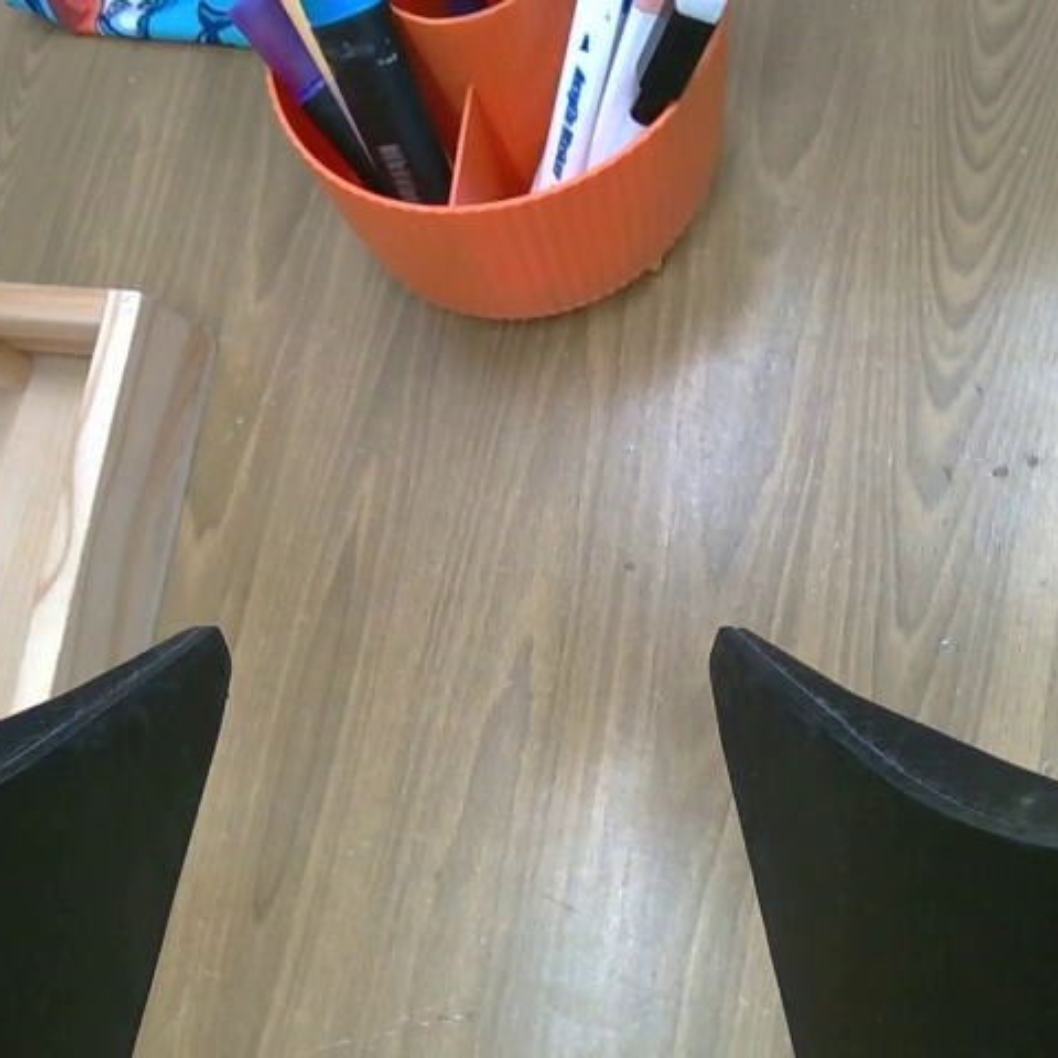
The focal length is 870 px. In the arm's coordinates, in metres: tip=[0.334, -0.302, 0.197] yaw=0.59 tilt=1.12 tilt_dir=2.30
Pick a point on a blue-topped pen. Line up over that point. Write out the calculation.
Blue-topped pen: at (358, 34)
Going straight down, the gripper lands at: (622, 697)
Error right in the picture ≈ -0.046 m
Error up in the picture ≈ 0.174 m
Picture right, in the arm's axes = (cos(yaw), sin(yaw)) = (cos(0.59), sin(0.59)) = (0.831, 0.556)
Picture up, in the arm's axes = (-sin(yaw), cos(yaw)) = (-0.556, 0.831)
Move = error right × picture right + error up × picture up = -0.046 × (0.831, 0.556) + 0.174 × (-0.556, 0.831) = (-0.135, 0.119) m
Target = tip + move = (0.334, -0.302) + (-0.135, 0.119) = (0.199, -0.183) m
Distance to move = √((-0.135)² + 0.119²) = 0.180 m
Lined up before moving (within 0.02 m)? 0.180 ≥ 0.02, so no
